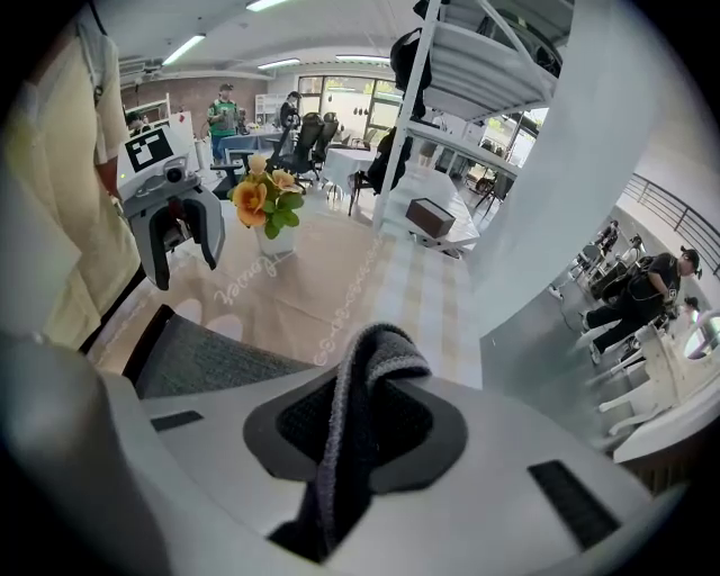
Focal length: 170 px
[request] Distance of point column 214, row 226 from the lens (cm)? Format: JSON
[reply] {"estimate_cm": 15.1}
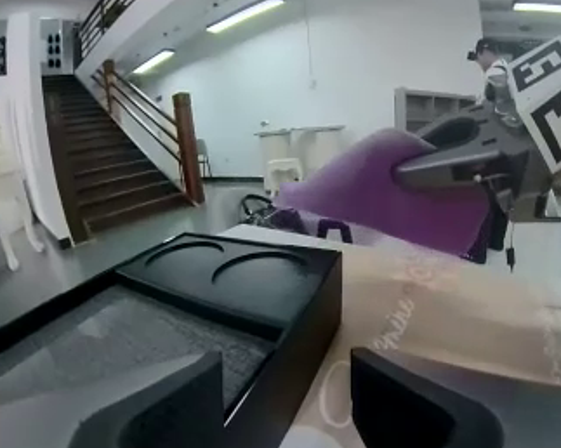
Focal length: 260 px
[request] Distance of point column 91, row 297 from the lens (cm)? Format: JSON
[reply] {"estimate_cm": 20.7}
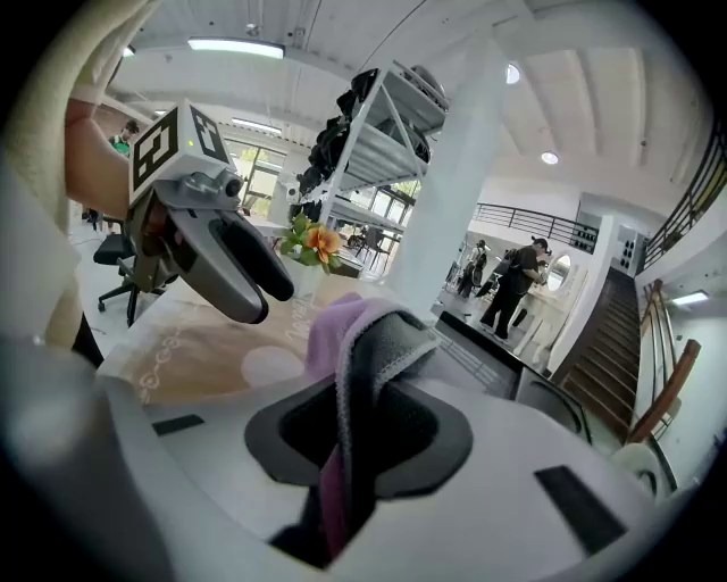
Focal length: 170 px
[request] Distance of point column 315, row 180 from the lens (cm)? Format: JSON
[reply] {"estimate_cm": 121.1}
